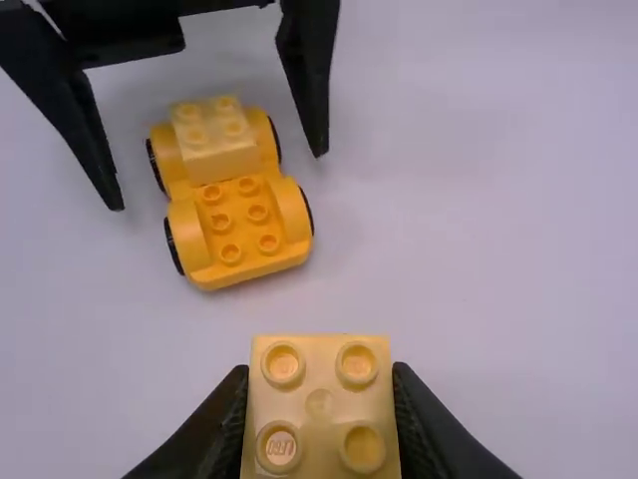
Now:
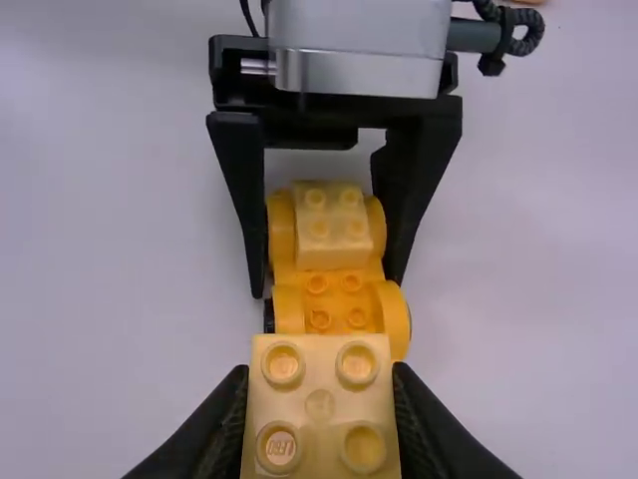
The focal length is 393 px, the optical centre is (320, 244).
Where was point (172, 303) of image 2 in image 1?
[73, 259]
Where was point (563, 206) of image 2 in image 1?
[449, 89]
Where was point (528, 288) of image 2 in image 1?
[424, 167]
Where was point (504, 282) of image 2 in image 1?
[400, 167]
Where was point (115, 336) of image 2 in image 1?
[18, 302]
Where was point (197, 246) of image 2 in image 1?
[89, 203]
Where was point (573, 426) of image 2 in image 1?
[480, 274]
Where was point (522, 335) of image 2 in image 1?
[423, 209]
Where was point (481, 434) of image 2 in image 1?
[395, 301]
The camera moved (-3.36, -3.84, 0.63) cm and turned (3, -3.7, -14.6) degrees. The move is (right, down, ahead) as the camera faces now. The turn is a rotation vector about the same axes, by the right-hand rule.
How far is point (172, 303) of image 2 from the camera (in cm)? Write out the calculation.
Match in image 1: (73, 259)
Lens distortion: small
With the camera's turn undone = (73, 259) rotated by (-3, 3.7, 14.6) degrees = (108, 221)
Shift in y = 221 - 303 = -82 px
Pixels from centre = 221 - 244 = -23 px
Depth = (focal length * move down - pixels from centre * move ahead) / shift = (393 * (-3.84) - (-23) * 0.63) / (-82) = (-1509.12 - (-14.49)) / (-82) = -1494.63 / (-82) = 18.2 cm
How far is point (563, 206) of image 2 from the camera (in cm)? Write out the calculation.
Match in image 1: (449, 89)
Lens distortion: small
With the camera's turn undone = (449, 89) rotated by (-3, 3.7, 14.6) degrees = (508, 149)
Shift in y = 149 - 206 = -57 px
Pixels from centre = 149 - 244 = -95 px
Depth = (focal length * move down - pixels from centre * move ahead) / shift = (393 * (-3.84) - (-95) * 0.63) / (-57) = (-1509.12 - (-59.85)) / (-57) = -1449.27 / (-57) = 25.4 cm
